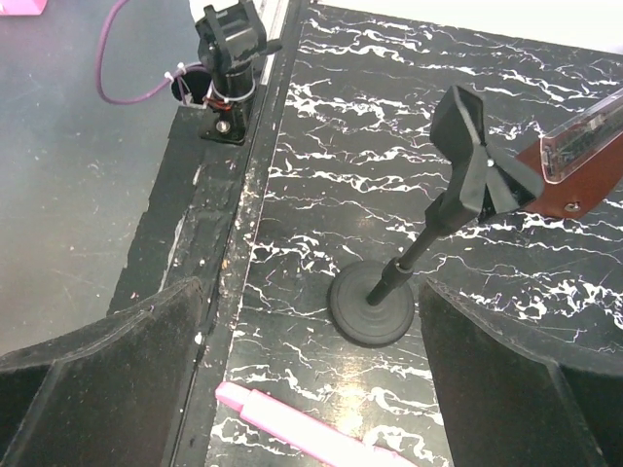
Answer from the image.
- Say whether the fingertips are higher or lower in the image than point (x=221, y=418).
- In the image, the fingertips appear higher than point (x=221, y=418).
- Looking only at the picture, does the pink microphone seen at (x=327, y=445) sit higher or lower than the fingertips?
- In the picture, the pink microphone seen at (x=327, y=445) appears lower than the fingertips.
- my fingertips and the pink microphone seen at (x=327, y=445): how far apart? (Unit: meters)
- Estimated at 0.306 m.
